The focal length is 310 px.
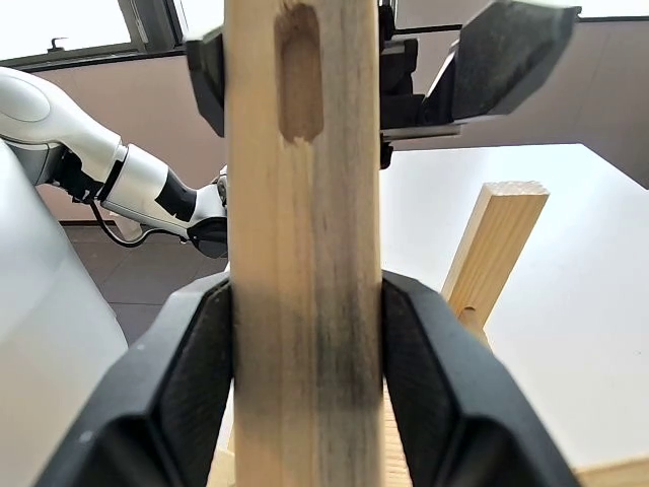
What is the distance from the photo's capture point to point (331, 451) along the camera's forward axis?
82 mm

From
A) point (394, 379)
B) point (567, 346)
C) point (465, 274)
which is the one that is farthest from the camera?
point (567, 346)

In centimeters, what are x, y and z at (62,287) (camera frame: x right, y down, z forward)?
(-24.4, 2.6, 29.1)

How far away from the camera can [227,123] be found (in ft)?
0.283

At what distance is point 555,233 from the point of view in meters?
0.500

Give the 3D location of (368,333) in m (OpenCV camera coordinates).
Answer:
(0.013, 0.020, 0.082)

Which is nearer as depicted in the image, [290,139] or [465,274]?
[290,139]

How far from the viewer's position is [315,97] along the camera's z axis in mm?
81

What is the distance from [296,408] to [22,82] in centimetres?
37.7

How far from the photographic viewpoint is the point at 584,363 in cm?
33.3

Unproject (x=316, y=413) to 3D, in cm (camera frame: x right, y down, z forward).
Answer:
(-0.1, 4.1, 8.3)

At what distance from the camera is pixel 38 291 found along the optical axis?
264mm

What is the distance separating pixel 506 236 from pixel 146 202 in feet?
1.179

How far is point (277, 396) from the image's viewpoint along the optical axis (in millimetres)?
84

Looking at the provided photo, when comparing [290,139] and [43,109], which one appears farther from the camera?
[43,109]

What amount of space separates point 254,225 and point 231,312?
0.082ft

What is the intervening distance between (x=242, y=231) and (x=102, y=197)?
33.9 cm

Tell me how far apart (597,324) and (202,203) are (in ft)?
1.650

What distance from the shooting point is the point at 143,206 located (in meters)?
0.354

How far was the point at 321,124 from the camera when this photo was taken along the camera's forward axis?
3.18 inches

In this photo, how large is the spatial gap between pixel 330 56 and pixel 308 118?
17 millimetres

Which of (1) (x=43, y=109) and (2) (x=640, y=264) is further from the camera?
(2) (x=640, y=264)

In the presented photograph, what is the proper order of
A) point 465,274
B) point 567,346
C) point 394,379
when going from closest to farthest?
1. point 394,379
2. point 465,274
3. point 567,346
